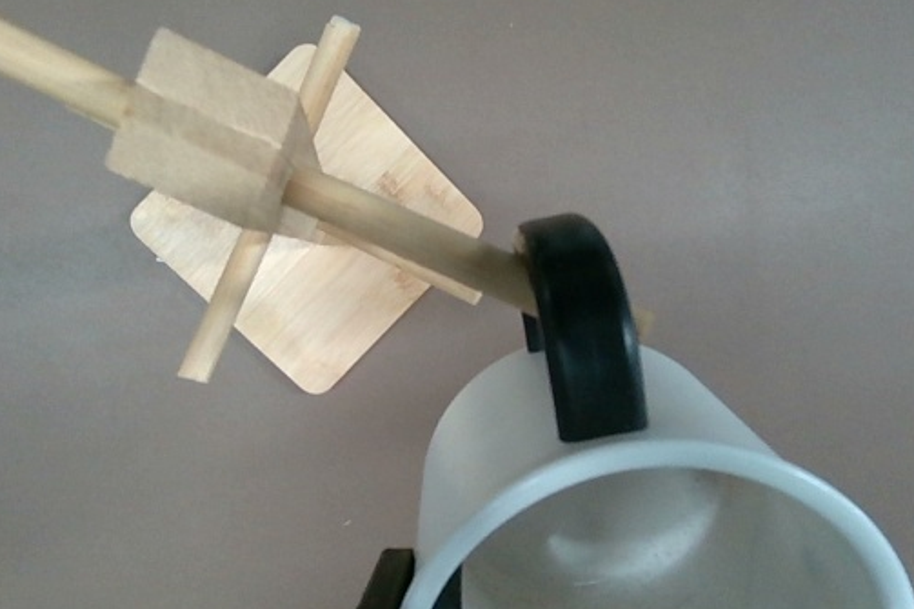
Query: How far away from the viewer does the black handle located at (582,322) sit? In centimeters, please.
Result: Somewhere near 11.9 centimeters.
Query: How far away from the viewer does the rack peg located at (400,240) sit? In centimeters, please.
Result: Somewhere near 16.6 centimeters.
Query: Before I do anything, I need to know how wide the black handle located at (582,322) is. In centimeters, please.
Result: 1.6 centimeters
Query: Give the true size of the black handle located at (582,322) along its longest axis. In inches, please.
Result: Best guess, 1.6 inches.
